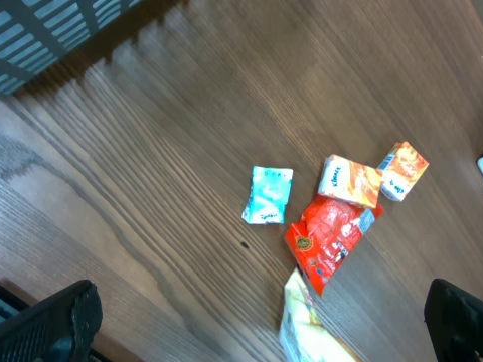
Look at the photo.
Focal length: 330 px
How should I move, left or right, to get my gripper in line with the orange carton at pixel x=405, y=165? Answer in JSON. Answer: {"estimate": "right"}
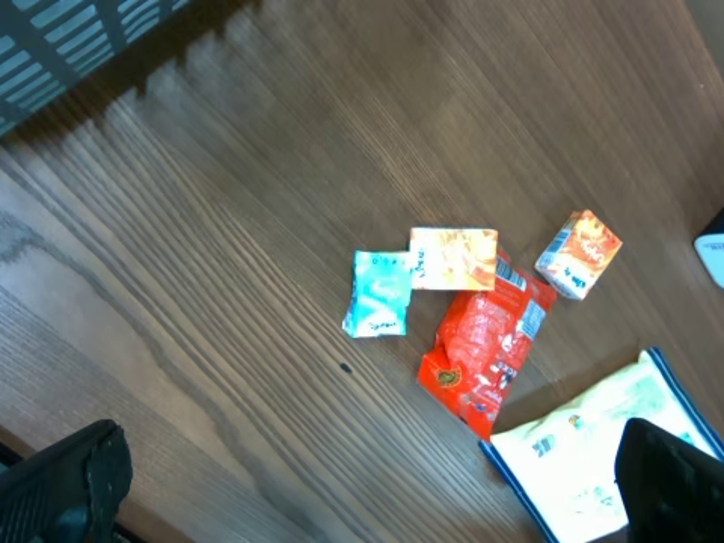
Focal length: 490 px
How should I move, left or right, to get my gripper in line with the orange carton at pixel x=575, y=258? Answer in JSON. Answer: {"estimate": "right"}
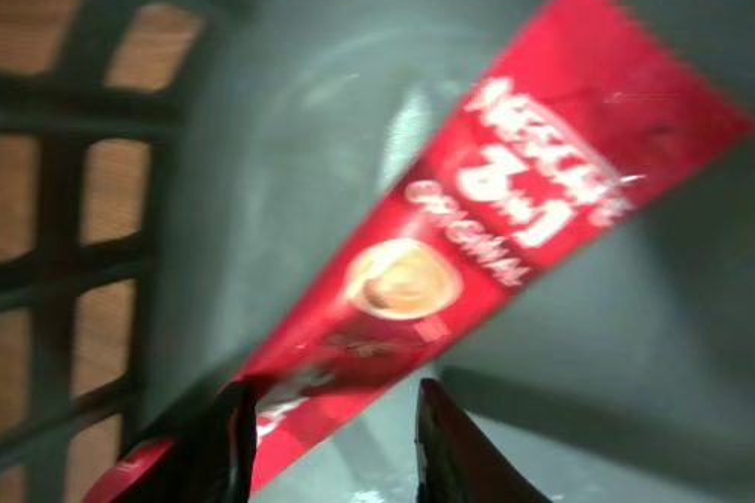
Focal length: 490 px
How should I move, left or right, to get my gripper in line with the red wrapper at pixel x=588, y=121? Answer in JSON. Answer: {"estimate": "right"}
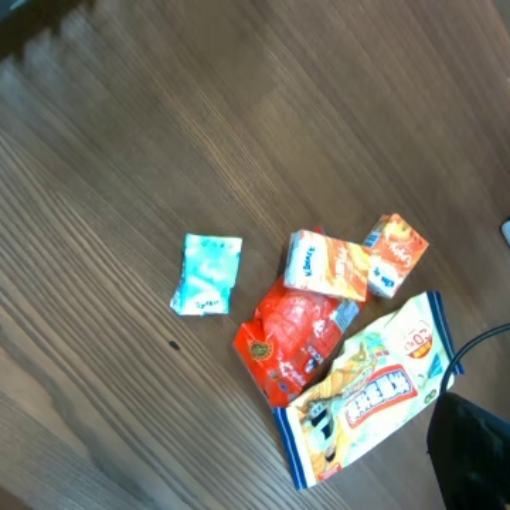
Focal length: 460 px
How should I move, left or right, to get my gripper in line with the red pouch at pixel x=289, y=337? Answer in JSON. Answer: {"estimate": "right"}
